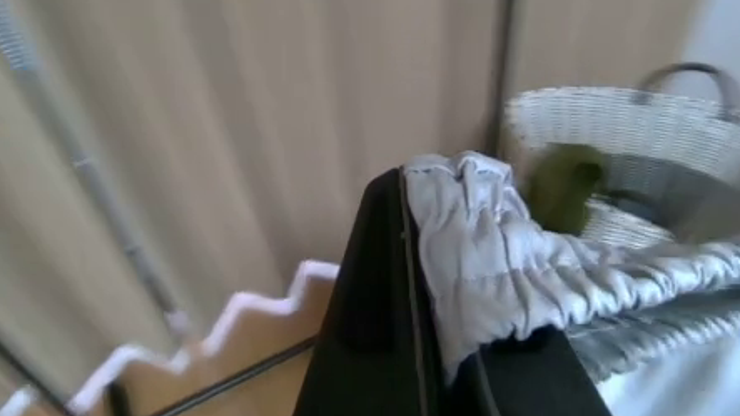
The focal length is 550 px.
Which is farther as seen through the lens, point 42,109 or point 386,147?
point 386,147

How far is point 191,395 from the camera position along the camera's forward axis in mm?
1108

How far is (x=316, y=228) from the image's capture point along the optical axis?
1.189 metres

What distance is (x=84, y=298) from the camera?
3.358 feet

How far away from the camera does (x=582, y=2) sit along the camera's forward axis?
3.580ft

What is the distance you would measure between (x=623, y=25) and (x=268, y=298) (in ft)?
3.312

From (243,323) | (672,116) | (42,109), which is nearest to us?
(42,109)

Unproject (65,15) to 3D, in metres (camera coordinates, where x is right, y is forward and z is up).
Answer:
(-0.390, 0.702, 0.247)

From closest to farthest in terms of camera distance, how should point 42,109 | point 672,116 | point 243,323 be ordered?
point 42,109 → point 672,116 → point 243,323

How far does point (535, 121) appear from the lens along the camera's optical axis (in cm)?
97.9

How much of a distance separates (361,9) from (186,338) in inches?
30.26

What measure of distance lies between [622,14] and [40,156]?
3.774 ft

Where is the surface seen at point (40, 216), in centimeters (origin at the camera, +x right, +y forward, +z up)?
(-52.6, 87.4, -1.3)

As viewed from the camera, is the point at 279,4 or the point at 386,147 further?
the point at 386,147

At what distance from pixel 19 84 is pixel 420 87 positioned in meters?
0.655

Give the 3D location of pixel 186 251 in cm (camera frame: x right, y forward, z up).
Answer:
(-35.3, 105.3, -8.4)

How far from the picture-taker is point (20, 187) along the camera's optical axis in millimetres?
830

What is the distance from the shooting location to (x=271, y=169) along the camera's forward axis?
1.032 metres

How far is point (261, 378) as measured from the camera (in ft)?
3.694

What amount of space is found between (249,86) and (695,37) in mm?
1138

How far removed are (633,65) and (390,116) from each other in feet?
2.193

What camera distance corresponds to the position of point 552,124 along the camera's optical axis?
3.377 ft
